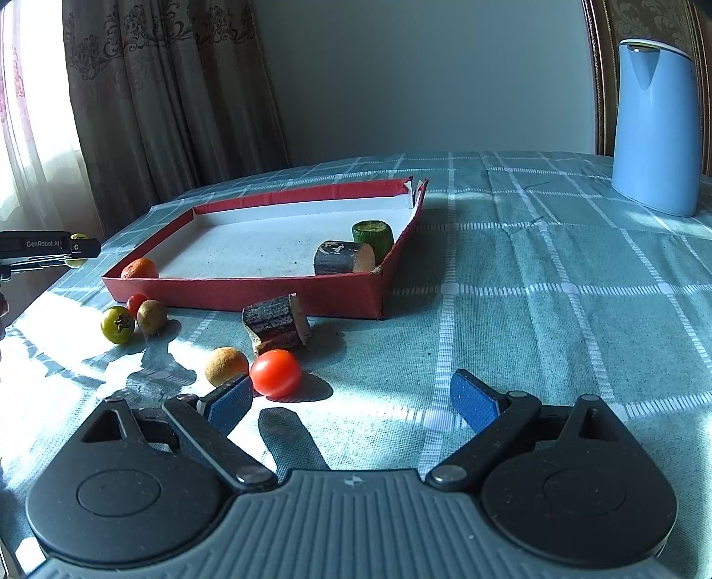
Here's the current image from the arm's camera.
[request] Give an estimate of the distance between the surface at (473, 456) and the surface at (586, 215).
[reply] Approx. 33.8 centimetres.
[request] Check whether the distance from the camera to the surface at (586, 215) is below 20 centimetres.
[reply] No.
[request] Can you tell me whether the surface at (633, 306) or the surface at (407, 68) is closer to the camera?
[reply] The surface at (633, 306).
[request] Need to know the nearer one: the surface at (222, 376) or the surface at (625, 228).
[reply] The surface at (222, 376).
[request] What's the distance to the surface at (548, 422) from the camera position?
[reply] Approx. 7.8 centimetres.
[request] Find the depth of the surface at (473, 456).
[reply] Approx. 6.1 centimetres.
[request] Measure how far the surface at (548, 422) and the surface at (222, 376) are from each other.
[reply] Approx. 16.1 centimetres.
